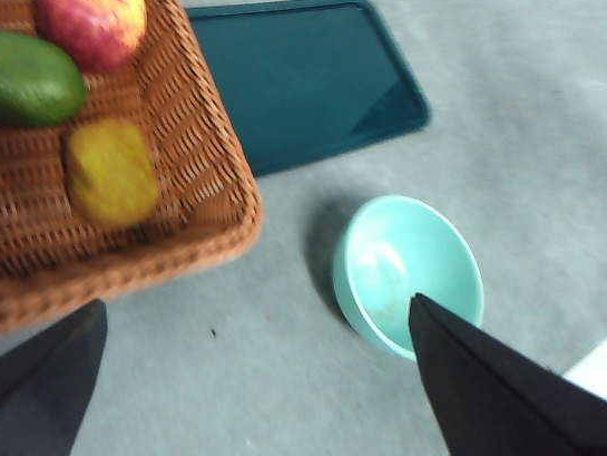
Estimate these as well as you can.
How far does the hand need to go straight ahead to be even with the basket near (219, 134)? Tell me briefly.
Roughly 22.8 centimeters.
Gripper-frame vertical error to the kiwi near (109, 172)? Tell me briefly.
Shift 2.8 centimeters down.
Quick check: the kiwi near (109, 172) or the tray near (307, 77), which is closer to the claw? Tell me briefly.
The kiwi, it's closer.
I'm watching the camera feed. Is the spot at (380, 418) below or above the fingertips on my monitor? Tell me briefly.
In the photo, the spot at (380, 418) is below the fingertips.
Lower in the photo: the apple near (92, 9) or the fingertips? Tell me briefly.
The fingertips are lower in the photo.
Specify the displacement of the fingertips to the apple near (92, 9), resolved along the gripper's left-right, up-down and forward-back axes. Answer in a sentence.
The apple near (92, 9) is 10.8 centimeters left, 6.5 centimeters up and 23.8 centimeters forward.
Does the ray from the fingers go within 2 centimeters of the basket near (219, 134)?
No
